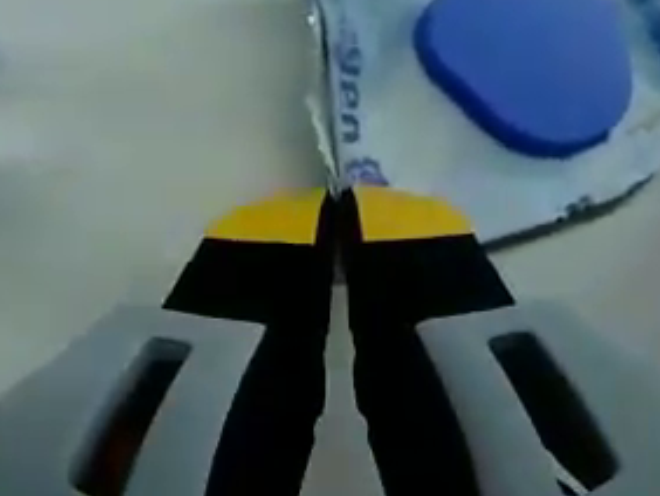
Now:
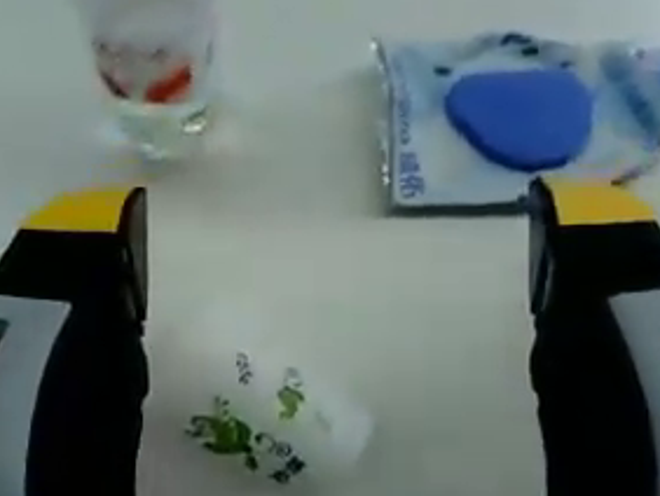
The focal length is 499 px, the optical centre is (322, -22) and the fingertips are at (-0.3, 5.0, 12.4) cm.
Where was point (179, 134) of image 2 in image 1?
out of view
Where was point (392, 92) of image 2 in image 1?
[324, 30]
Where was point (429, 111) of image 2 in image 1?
[389, 58]
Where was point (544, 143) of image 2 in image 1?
[575, 108]
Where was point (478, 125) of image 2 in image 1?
[473, 79]
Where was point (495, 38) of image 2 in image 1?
out of view
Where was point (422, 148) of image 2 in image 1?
[381, 133]
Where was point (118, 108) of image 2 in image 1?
out of view
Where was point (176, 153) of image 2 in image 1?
out of view
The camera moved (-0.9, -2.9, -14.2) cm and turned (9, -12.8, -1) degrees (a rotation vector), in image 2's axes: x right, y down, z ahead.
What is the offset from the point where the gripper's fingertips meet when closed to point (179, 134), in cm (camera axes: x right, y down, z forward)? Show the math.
Match in image 1: out of view, so can't triangulate
Estimated depth ≈ 22.7 cm
Right of the camera ≈ -7.0 cm
Down from the camera ≈ 7.6 cm
From the fingertips = (right, down, depth) - fingertips = (-7.0, 7.6, 22.7) - (-0.3, 5.0, 12.4) = (-6.7, 2.6, 10.3) cm
Would closing now pinch that exact spot? no
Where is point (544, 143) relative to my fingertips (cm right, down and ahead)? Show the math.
Match in image 1: (575, 108)
Lens distortion: significant, but it mostly cancels in the depth
Corrected for the turn = (575, 108) rotated by (-9, 12.8, 1) degrees = (756, 233)
Parallax in x = 756 - 544 = 212 px
Pixels from centre = 756 - 322 = 434 px
Depth = (focal length * move right - pixels from centre * move ahead) / parallax = (499 * (-0.9) - 434 * (-14.2)) / 212 = (-449.1 - (-6162.8)) / 212 = 5713.7 / 212 = 27.0 cm
Right of the camera ≈ 13.4 cm
Down from the camera ≈ 10.0 cm
From the fingertips = (right, down, depth) - fingertips = (13.4, 10.0, 27.0) - (-0.3, 5.0, 12.4) = (13.7, 5.0, 14.6) cm
Would closing now pinch that exact spot? no
